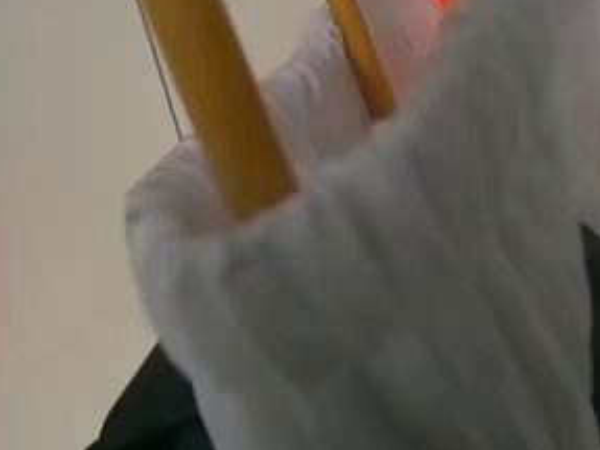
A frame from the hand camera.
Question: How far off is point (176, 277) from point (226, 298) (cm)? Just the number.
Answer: 0.5

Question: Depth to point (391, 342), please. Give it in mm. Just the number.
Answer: 78

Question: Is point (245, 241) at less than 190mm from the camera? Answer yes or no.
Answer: yes

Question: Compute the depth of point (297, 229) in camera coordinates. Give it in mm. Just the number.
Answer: 78

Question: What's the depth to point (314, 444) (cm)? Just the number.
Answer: 7.5

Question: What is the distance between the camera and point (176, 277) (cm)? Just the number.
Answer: 7.7

